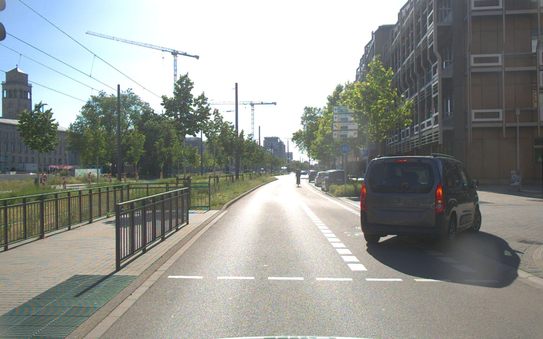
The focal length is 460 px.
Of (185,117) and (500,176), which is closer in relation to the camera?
(185,117)

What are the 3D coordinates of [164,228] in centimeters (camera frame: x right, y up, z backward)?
(-233, -123, -956)

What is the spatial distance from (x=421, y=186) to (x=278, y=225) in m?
4.62

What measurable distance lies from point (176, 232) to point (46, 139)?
2223cm

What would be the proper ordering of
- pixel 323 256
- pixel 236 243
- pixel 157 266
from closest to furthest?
pixel 157 266, pixel 323 256, pixel 236 243

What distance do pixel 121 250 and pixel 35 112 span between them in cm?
2482

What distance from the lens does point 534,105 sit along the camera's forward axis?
4039 centimetres

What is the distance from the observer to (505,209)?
1637cm

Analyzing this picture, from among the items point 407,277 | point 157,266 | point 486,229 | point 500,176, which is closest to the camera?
point 407,277

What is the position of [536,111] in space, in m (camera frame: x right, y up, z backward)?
(20.16, 4.06, -35.33)

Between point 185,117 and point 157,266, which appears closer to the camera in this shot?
point 157,266

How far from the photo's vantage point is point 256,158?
71.3 metres

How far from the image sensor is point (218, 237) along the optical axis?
1001cm

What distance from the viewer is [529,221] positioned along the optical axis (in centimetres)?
1300

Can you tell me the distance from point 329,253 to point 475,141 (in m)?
31.4

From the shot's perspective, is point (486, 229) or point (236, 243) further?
point (486, 229)

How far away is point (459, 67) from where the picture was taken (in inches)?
1424

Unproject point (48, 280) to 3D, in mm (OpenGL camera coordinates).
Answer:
(-3083, -1473, -6191)

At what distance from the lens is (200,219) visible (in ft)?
44.2

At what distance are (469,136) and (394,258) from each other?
29756mm

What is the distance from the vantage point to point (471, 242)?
9.56m

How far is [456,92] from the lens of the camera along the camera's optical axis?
36351 millimetres

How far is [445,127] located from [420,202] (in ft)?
99.7
